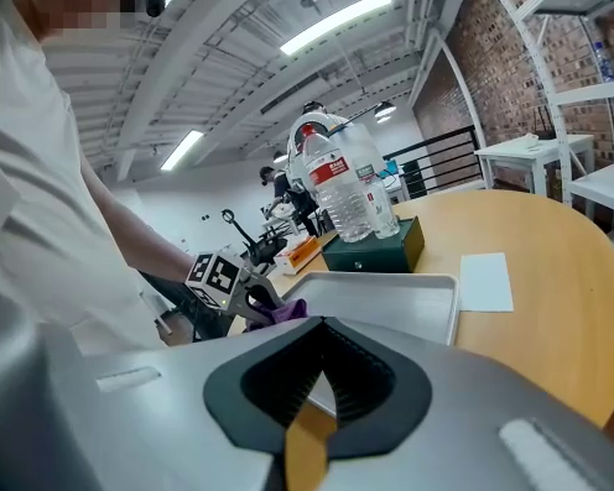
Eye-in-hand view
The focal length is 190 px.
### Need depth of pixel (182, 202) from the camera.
Maybe 3.672 metres.

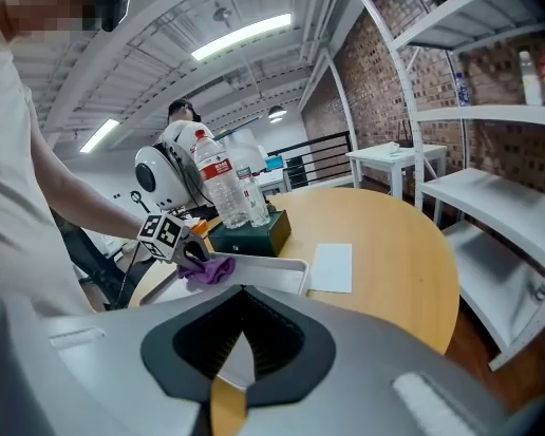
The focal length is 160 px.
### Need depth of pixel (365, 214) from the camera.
Maybe 0.497 metres.

